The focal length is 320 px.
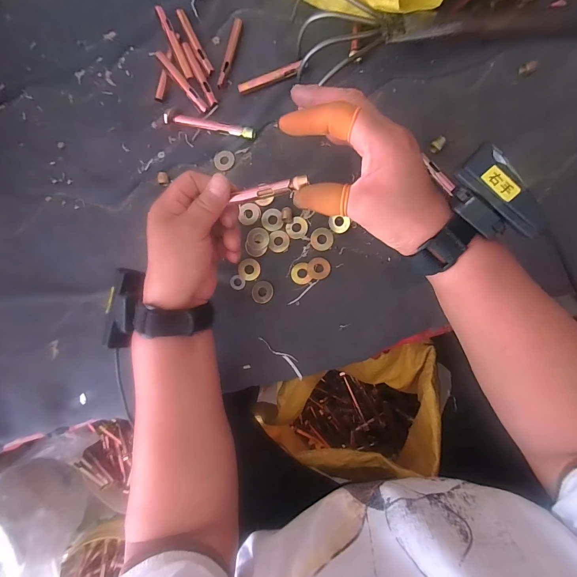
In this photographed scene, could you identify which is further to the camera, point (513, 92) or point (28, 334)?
point (28, 334)

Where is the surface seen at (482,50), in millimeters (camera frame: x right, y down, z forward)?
(210, -257, 342)

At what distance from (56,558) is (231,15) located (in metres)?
0.830

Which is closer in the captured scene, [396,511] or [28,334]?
[396,511]

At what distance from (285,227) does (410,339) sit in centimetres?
18.3

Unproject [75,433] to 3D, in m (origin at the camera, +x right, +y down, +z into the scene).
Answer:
(-0.359, 0.244, 0.533)

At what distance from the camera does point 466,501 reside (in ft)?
0.832

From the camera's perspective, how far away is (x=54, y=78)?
403mm

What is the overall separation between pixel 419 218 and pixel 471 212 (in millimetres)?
33

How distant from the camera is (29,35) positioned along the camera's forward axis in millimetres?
415

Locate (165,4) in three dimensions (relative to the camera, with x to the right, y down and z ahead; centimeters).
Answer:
(-14.7, -33.8, 37.7)

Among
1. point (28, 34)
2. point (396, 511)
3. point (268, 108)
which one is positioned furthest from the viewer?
point (28, 34)

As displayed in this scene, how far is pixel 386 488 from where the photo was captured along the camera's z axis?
28.0 centimetres

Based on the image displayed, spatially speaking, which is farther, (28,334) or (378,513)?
(28,334)

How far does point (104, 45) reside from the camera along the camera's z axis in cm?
39.3

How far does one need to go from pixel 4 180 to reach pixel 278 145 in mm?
348

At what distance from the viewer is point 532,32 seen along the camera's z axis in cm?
33.5

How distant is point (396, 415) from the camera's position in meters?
0.543

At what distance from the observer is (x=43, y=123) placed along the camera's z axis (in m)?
0.400

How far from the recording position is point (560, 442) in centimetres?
23.3

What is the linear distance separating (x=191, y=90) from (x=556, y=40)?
15.59 inches

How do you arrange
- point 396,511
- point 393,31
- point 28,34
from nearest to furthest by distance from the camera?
point 396,511 → point 393,31 → point 28,34

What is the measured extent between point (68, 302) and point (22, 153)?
201mm
